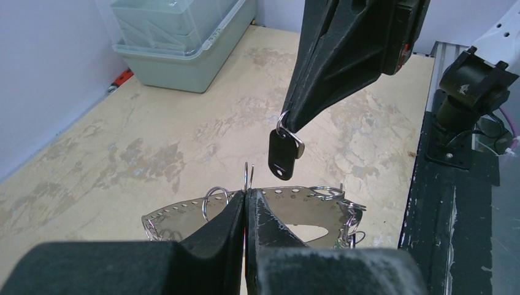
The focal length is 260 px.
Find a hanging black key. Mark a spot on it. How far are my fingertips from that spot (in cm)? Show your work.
Where the fingertips would meet: pixel (249, 193), depth ≈ 14.8 cm
Hanging black key: pixel (281, 157), depth ≈ 18.7 cm
Forward = object depth - fingertip depth = 18.7 - 14.8 = 3.9 cm
Right of the fingertips ≈ 2.0 cm
Down from the fingertips ≈ -1.9 cm
Straight-line distance = √(forward² + right² + down²) = √(3.9² + 2.0² + (-1.9)²) = 4.8 cm
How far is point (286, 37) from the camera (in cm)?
76.2
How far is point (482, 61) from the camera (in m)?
0.38
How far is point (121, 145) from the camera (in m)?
0.55
